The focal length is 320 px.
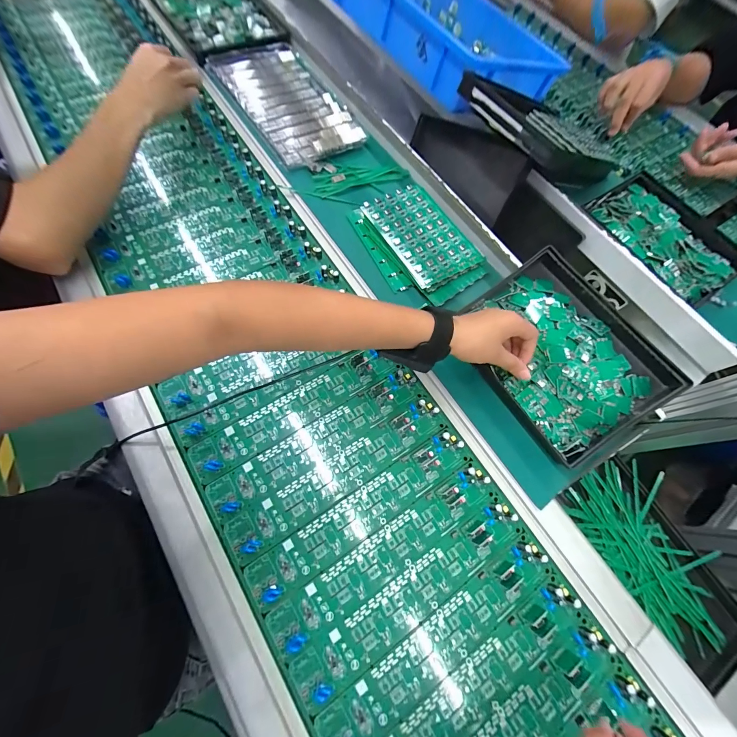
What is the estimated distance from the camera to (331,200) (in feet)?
1.678

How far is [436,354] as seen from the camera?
1.099ft

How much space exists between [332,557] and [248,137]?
0.672m

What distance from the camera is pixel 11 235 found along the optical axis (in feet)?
1.146

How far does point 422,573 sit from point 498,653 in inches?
4.07

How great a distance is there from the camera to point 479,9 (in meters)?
0.614

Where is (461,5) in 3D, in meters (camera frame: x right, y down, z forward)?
(0.193, -0.753, 0.657)

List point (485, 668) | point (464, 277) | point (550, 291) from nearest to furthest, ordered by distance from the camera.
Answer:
point (485, 668) → point (550, 291) → point (464, 277)

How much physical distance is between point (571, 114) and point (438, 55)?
14.23 inches

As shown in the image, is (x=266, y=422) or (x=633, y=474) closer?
(x=266, y=422)

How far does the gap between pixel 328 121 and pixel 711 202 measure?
0.738 metres

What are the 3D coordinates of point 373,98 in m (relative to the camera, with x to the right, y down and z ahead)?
(0.012, -0.630, 0.740)

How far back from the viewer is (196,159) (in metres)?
0.536

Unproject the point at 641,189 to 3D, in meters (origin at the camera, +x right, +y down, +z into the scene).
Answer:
(0.473, -0.310, 0.550)

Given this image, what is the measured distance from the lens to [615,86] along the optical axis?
0.580 metres

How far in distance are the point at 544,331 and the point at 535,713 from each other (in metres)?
0.397

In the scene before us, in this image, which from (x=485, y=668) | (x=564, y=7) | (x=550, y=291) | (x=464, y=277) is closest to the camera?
(x=485, y=668)

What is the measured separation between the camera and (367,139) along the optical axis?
0.549m

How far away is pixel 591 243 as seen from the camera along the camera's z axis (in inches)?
19.58

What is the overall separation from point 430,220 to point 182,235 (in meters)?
0.375

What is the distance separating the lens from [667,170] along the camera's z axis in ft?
2.088

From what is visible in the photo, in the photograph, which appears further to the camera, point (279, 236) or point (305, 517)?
point (279, 236)
